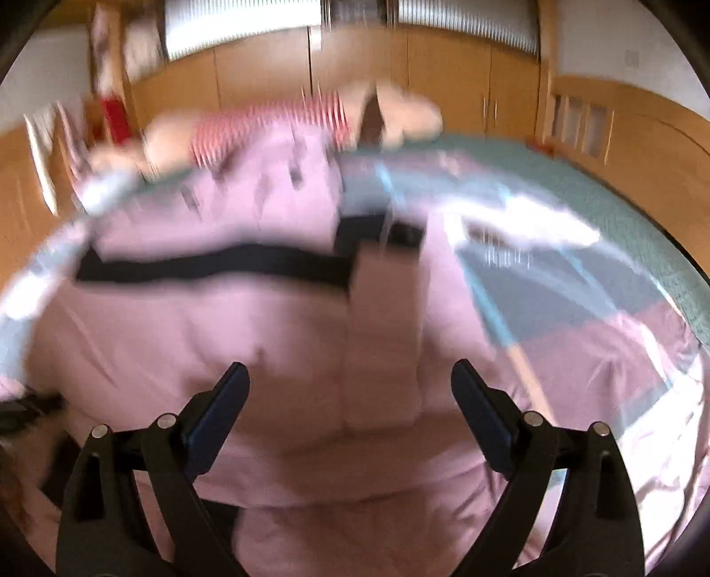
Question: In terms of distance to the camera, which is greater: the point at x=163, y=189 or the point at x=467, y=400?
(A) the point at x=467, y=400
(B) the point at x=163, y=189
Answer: B

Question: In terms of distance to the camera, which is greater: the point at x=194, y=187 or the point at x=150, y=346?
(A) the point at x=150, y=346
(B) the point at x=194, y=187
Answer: B

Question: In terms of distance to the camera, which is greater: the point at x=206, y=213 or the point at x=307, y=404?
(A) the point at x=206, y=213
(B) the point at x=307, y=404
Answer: A

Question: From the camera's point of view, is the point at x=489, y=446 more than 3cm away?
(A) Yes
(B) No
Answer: A

